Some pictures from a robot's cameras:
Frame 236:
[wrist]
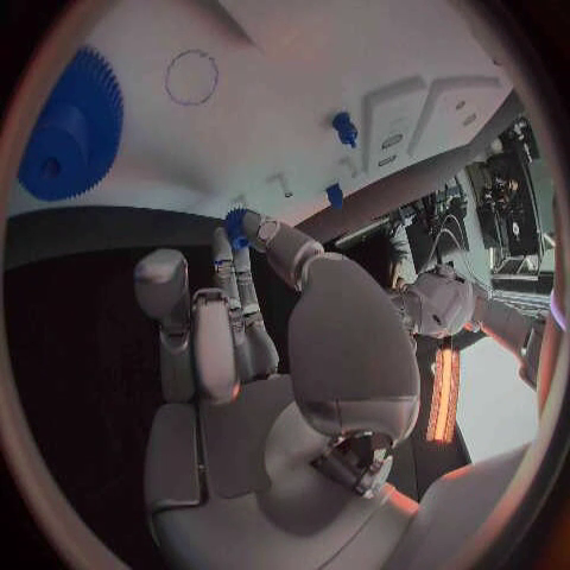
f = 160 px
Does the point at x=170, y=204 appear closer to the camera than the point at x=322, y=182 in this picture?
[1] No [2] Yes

2

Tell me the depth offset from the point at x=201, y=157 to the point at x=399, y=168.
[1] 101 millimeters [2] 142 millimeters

1

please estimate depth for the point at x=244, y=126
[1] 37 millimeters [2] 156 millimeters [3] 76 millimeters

3

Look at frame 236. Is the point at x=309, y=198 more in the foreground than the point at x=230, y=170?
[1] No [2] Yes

1

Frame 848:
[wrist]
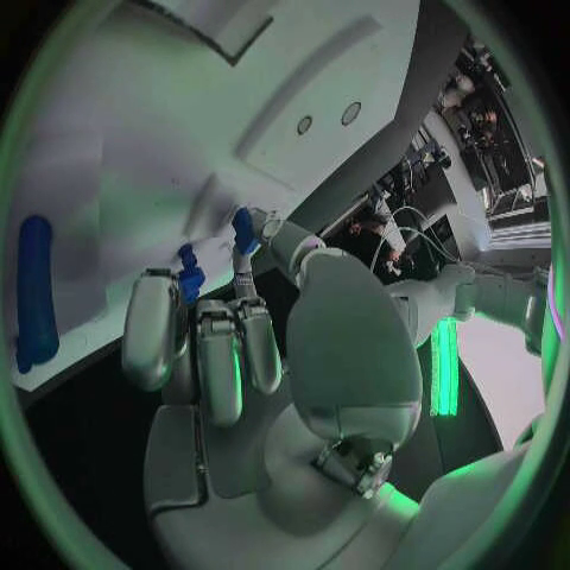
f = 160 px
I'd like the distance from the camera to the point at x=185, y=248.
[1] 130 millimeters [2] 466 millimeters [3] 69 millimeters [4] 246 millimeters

1

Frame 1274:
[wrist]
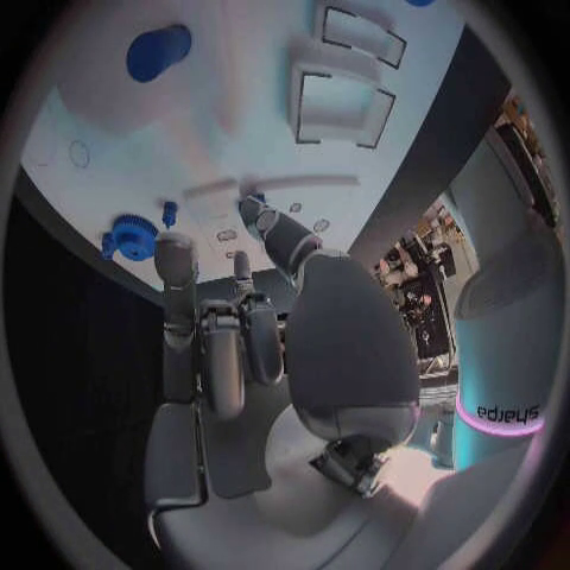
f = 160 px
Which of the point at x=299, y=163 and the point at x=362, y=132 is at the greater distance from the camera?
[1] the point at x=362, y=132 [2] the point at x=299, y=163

2

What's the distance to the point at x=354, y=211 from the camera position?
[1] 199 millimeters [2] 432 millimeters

1

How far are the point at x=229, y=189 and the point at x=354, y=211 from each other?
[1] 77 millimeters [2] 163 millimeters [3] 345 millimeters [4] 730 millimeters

2

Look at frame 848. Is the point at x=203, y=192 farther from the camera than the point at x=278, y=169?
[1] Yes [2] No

2

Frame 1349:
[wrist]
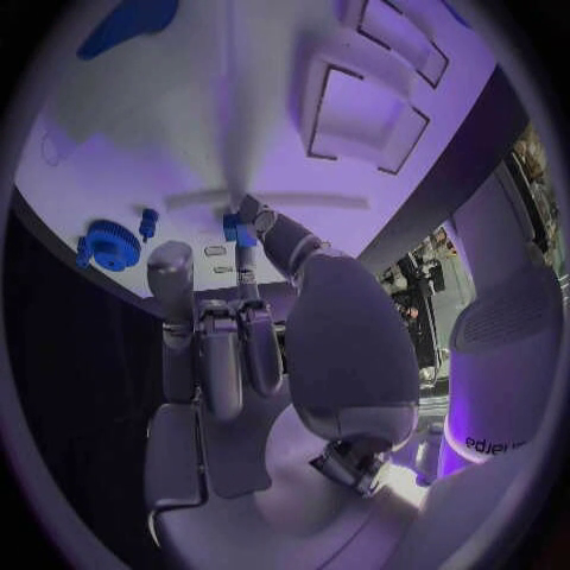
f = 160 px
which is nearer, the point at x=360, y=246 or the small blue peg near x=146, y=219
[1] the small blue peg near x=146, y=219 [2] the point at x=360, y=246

1

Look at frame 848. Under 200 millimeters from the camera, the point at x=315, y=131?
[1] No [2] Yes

2

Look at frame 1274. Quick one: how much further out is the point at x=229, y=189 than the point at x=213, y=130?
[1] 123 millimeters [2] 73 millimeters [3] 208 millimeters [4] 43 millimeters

4

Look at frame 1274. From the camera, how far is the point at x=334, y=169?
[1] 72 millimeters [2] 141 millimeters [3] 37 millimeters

2

